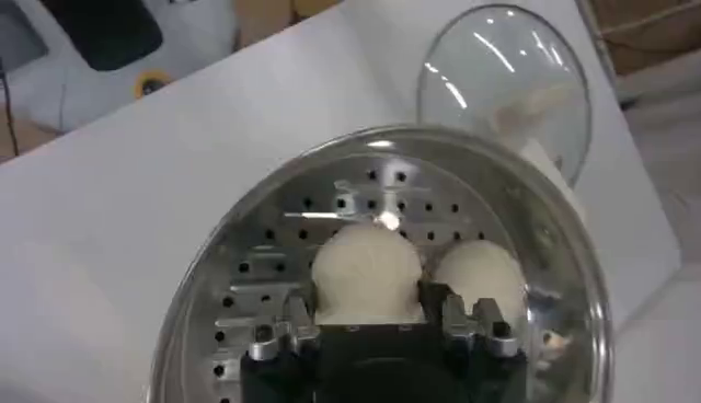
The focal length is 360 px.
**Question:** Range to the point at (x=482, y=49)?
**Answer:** approximately 0.490 metres

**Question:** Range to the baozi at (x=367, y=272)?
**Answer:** approximately 0.199 metres

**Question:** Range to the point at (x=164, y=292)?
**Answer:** approximately 0.361 metres

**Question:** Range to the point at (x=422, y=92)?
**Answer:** approximately 0.459 metres

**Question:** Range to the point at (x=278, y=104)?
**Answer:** approximately 0.405 metres

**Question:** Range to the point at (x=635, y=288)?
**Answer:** approximately 0.567 metres

